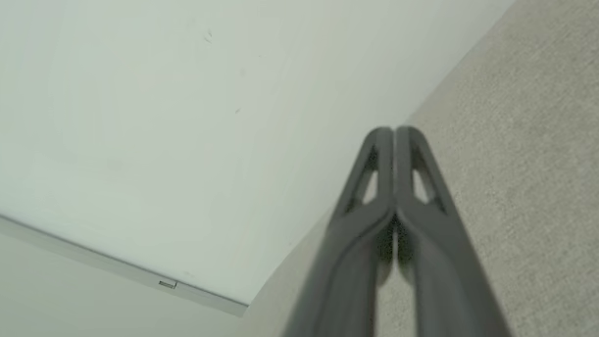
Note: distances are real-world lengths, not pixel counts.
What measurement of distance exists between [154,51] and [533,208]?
646mm

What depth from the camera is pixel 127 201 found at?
3.319 feet

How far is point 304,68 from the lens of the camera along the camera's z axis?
0.724 meters

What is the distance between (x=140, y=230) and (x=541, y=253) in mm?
946

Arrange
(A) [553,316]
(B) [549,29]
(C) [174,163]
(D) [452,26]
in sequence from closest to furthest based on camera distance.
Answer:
(A) [553,316], (B) [549,29], (D) [452,26], (C) [174,163]

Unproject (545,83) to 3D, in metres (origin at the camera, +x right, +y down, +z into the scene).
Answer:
(0.159, -0.055, 0.288)

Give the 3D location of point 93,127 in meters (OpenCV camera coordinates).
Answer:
(-0.347, -0.074, 0.893)

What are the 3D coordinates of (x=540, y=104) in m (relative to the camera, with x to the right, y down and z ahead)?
(0.152, -0.040, 0.283)

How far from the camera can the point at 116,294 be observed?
3.746 feet

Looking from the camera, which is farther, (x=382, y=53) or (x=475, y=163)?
(x=382, y=53)

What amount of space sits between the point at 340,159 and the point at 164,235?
0.440m

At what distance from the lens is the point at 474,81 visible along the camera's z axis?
391mm

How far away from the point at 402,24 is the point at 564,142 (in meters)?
0.439

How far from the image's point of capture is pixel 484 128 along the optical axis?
0.333m

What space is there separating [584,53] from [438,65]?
0.420 metres

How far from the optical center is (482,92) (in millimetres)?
364

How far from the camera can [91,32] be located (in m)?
0.761

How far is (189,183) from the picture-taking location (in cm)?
94.6

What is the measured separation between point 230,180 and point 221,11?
0.336m

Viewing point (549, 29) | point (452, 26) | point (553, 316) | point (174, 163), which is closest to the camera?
point (553, 316)

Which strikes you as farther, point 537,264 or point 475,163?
point 475,163

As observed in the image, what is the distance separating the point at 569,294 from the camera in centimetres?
20.9

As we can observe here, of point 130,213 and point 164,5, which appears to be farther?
point 130,213
